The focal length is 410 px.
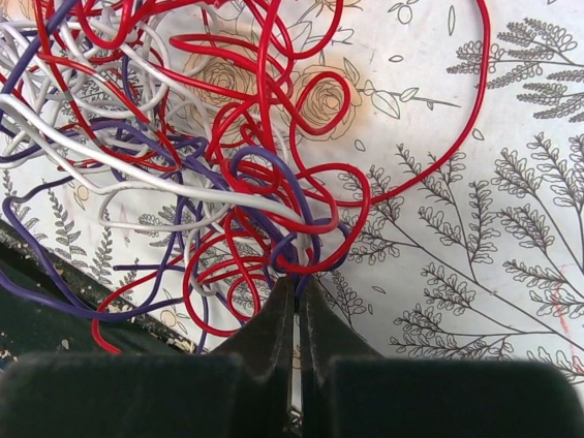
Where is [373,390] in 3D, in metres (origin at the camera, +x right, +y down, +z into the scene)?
(0.007, 0.014, 0.032)

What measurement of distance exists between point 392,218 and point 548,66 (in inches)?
2.49

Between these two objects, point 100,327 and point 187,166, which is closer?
point 187,166

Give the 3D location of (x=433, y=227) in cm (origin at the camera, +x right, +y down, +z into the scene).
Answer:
(4.7, 0.3, 13.3)

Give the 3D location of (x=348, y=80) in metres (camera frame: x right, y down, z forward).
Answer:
(0.019, -0.047, 0.139)

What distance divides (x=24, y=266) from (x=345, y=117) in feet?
0.678

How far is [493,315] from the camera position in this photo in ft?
0.420

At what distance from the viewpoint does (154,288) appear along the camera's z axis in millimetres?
182

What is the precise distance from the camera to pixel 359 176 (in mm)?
139

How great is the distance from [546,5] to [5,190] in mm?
251

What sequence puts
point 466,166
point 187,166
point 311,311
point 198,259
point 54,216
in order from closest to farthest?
point 311,311 < point 466,166 < point 187,166 < point 198,259 < point 54,216

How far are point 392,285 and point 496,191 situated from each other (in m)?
0.046

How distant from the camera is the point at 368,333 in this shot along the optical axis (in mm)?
146

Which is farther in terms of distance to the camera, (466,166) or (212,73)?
(212,73)

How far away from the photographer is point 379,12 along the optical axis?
5.25 inches

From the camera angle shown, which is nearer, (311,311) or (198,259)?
(311,311)

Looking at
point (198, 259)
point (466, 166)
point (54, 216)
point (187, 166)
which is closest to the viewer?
point (466, 166)

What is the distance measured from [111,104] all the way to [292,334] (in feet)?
0.459

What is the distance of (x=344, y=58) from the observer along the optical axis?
5.49 inches

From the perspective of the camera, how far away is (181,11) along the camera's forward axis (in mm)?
162

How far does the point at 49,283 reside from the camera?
0.227 meters

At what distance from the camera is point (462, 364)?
0.033m
